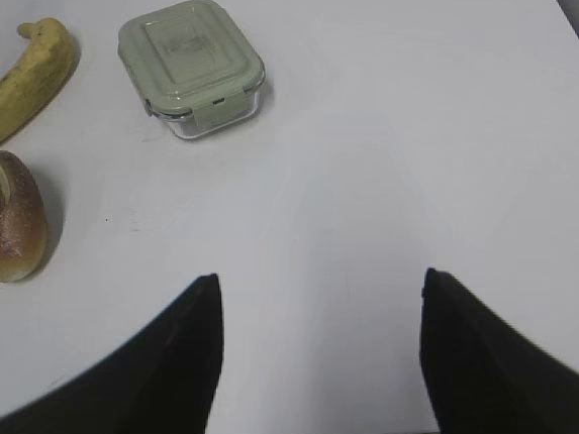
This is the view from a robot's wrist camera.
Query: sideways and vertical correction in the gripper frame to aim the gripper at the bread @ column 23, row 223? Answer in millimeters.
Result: The gripper should go 216 millimeters left and 93 millimeters down.
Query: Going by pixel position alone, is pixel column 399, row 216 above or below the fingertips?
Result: In the 2D image, pixel column 399, row 216 is above the fingertips.
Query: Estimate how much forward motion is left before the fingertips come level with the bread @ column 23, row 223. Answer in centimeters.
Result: Estimated 23.8 centimeters.
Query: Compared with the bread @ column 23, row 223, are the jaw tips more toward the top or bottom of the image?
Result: The jaw tips are closer to the bottom edge than the bread @ column 23, row 223.
